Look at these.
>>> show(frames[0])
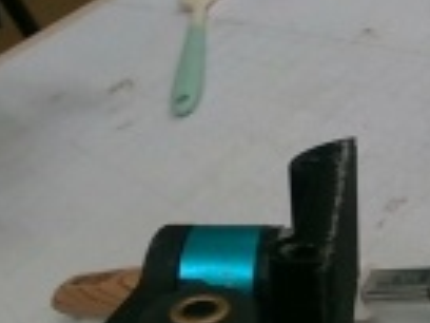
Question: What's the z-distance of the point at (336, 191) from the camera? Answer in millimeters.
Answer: 85

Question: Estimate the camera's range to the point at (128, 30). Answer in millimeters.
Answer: 522

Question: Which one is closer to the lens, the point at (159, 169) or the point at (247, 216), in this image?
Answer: point at (247, 216)

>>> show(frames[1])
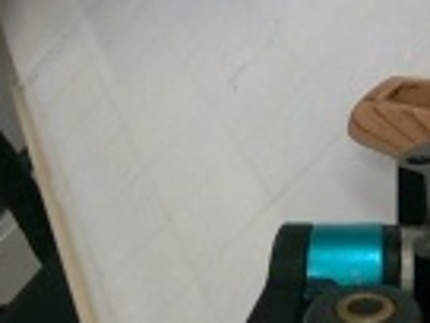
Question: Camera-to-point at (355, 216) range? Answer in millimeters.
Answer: 128

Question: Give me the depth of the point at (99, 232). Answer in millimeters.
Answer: 182

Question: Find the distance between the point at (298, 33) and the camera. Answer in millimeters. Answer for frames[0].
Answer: 386

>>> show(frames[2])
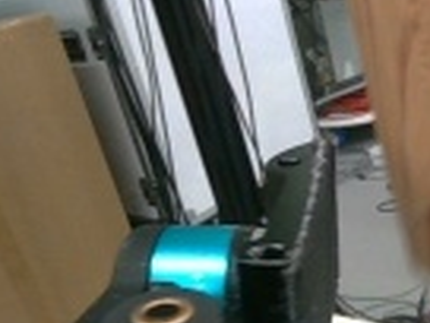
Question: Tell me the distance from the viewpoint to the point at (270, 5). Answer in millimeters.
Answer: 2496

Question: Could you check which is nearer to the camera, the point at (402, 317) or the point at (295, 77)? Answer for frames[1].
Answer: point at (402, 317)

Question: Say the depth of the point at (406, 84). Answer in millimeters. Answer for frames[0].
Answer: 292

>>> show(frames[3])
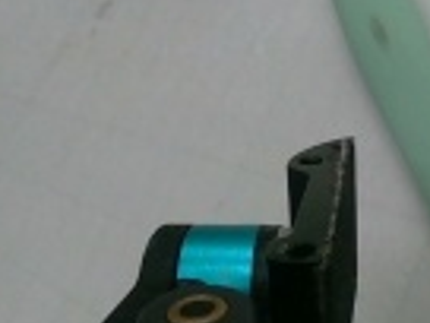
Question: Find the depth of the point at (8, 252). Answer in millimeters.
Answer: 227

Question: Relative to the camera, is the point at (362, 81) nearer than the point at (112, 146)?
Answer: Yep

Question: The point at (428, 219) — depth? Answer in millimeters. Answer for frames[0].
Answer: 217

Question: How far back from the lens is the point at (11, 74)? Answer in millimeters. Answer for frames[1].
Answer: 259

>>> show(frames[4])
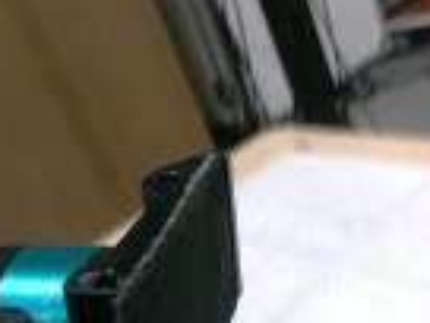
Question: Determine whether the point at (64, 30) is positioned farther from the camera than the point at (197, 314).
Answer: Yep

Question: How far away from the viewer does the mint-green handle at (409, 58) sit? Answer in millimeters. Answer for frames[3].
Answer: 149

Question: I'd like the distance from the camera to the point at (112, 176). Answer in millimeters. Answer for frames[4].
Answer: 2108

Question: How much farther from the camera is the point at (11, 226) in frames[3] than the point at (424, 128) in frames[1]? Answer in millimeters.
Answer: 131

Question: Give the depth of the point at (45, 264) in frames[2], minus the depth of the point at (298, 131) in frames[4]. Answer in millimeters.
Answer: 1341

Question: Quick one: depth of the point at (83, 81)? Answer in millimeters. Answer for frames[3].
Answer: 245

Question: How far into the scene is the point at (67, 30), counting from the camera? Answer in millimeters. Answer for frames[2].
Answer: 2286

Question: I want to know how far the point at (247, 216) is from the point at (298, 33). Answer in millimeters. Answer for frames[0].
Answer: 157

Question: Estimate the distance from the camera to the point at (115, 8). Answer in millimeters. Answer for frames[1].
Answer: 232

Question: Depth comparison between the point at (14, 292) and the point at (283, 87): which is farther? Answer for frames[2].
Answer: point at (283, 87)

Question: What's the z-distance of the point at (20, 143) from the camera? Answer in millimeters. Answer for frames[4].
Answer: 1972

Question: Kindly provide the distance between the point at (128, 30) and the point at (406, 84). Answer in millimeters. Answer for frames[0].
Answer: 276

